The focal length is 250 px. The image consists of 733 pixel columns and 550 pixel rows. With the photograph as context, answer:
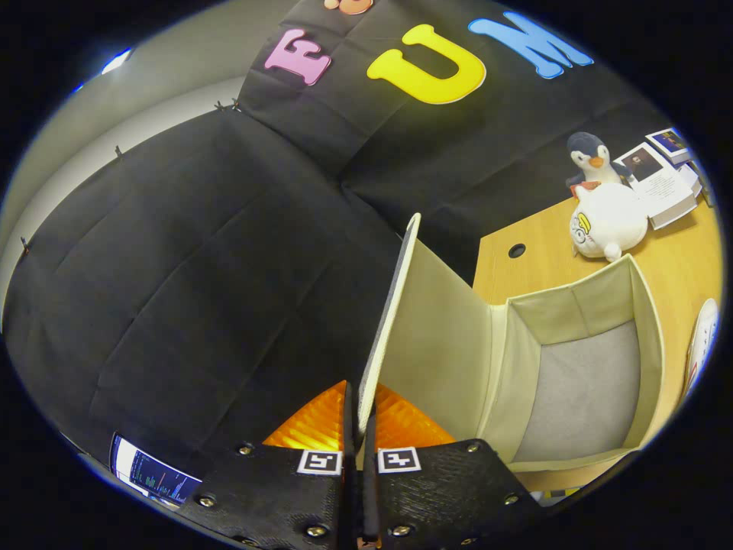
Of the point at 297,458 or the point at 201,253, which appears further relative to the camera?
the point at 201,253

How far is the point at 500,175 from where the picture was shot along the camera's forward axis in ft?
2.177

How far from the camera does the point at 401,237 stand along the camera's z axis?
3.400 ft

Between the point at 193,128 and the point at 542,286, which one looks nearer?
the point at 542,286

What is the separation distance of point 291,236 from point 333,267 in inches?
7.07

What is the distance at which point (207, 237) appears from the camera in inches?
22.39

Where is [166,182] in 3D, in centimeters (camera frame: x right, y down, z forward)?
(-58.1, -32.3, 50.8)

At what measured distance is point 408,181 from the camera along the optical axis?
0.851 metres

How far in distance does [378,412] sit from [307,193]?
0.848 metres

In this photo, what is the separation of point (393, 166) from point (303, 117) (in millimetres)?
430

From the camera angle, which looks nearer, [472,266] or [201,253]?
[201,253]

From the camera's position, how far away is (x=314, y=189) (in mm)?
842

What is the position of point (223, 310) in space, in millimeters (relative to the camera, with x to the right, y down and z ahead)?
(-358, 99, 549)

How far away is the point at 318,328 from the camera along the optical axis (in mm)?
713

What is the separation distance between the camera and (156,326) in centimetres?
42.1

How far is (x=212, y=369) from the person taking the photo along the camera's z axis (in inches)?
18.99

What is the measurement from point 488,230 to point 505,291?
0.391 meters

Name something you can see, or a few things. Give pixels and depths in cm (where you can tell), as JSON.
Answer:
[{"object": "lit screen", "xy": [149, 473]}, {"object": "light wooden table", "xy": [542, 267], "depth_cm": 49.2}, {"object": "penguin plush", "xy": [589, 159]}, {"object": "cream fabric storage box", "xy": [576, 305]}, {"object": "white shoe", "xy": [702, 340]}, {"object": "white round plush", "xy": [607, 221]}]
